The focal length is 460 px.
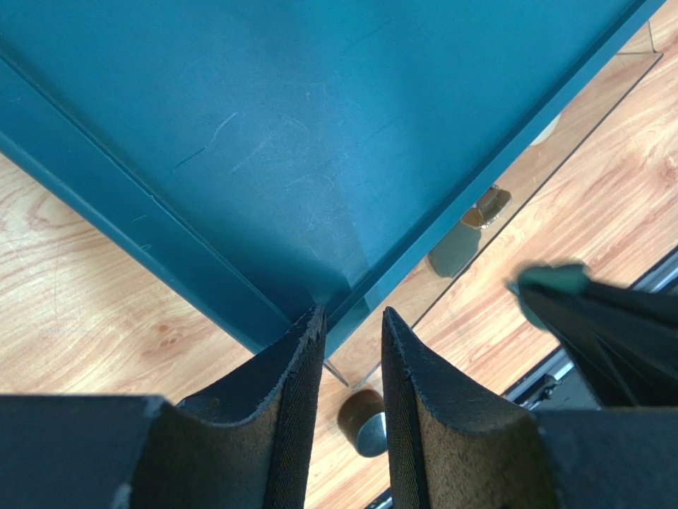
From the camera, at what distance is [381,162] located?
5.64 inches

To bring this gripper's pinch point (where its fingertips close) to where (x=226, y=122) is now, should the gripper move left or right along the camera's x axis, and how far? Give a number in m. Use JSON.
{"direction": "left", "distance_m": 0.033}

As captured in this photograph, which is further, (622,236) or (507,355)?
(622,236)

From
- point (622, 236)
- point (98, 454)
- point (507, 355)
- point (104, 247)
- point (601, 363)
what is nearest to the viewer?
point (98, 454)

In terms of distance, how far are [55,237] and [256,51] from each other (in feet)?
0.628

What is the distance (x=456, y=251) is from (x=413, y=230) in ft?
0.774

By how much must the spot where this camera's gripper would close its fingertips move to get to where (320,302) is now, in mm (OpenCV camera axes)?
(-9, -5, 2)

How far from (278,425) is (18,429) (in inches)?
1.37

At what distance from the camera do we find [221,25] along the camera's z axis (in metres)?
0.113

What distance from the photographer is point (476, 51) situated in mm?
146

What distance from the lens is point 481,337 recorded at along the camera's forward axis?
44.5 centimetres

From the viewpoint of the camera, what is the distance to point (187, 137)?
0.389 ft

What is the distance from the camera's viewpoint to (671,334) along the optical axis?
178 millimetres

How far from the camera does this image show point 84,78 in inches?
4.18

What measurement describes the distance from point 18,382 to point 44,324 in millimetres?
38

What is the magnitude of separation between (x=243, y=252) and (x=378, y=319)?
256mm

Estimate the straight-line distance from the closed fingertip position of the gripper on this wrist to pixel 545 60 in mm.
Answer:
114

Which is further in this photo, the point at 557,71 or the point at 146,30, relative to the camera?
the point at 557,71

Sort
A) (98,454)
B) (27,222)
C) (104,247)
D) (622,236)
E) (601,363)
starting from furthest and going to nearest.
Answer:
(622,236) → (104,247) → (27,222) → (601,363) → (98,454)

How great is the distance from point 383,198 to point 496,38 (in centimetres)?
6.4

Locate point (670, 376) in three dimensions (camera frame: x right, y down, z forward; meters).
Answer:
(0.126, 0.046, 0.168)

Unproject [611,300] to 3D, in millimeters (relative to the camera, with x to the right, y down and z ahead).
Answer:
(121, 21, 200)

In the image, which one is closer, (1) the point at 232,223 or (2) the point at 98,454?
(2) the point at 98,454

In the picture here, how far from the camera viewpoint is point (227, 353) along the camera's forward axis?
12.61 inches

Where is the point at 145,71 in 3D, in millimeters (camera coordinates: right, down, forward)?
(-46, -44, 111)

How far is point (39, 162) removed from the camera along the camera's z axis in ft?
0.336

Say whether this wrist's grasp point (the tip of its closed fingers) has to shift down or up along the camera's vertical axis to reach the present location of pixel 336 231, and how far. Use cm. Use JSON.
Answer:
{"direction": "up", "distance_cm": 2.8}
